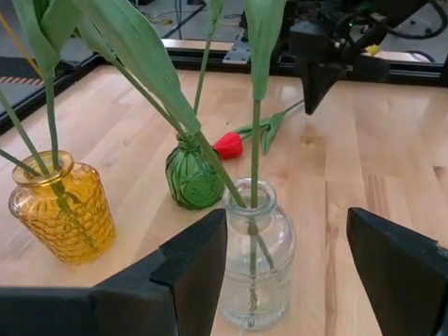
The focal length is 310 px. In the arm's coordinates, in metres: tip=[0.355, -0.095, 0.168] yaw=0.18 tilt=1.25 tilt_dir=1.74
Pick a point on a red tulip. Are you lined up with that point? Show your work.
Red tulip: at (228, 145)
Going straight down, the gripper lands: below the picture
Offset right in the picture ≈ -0.045 m
Offset up in the picture ≈ 0.272 m
Picture right, in the arm's axes = (cos(yaw), sin(yaw)) = (cos(0.18), sin(0.18)) = (0.984, 0.179)
Picture up, in the arm's axes = (-sin(yaw), cos(yaw)) = (-0.179, 0.984)
Move = offset right · picture right + offset up · picture up = -0.045 · (0.984, 0.179) + 0.272 · (-0.179, 0.984) = (-0.093, 0.260) m
New position = tip + move = (0.355, -0.095) + (-0.093, 0.260) = (0.262, 0.165) m
Distance to move = √((-0.093)² + 0.260²) = 0.276 m
Lined up (within 0.02 m)? 0.276 ≥ 0.02, so no
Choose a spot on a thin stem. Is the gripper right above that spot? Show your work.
Thin stem: at (26, 169)
Going straight down, the gripper lands: below the picture
Offset right in the picture ≈ -0.197 m
Offset up in the picture ≈ 0.122 m
Picture right, in the arm's axes = (cos(yaw), sin(yaw)) = (cos(0.18), sin(0.18)) = (0.984, 0.179)
Picture up, in the arm's axes = (-sin(yaw), cos(yaw)) = (-0.179, 0.984)
Move = offset right · picture right + offset up · picture up = -0.197 · (0.984, 0.179) + 0.122 · (-0.179, 0.984) = (-0.216, 0.085) m
New position = tip + move = (0.355, -0.095) + (-0.216, 0.085) = (0.139, -0.010) m
Distance to move = √((-0.216)² + 0.085²) = 0.232 m
Lined up (within 0.02 m)? 0.232 ≥ 0.02, so no
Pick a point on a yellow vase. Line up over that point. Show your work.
Yellow vase: at (58, 203)
Going straight down, the gripper lands: below the picture
Offset right in the picture ≈ -0.176 m
Offset up in the picture ≈ 0.111 m
Picture right, in the arm's axes = (cos(yaw), sin(yaw)) = (cos(0.18), sin(0.18)) = (0.984, 0.179)
Picture up, in the arm's axes = (-sin(yaw), cos(yaw)) = (-0.179, 0.984)
Move = offset right · picture right + offset up · picture up = -0.176 · (0.984, 0.179) + 0.111 · (-0.179, 0.984) = (-0.193, 0.078) m
New position = tip + move = (0.355, -0.095) + (-0.193, 0.078) = (0.162, -0.017) m
Distance to move = √((-0.193)² + 0.078²) = 0.208 m
Lined up before moving (within 0.02 m)? 0.208 ≥ 0.02, so no
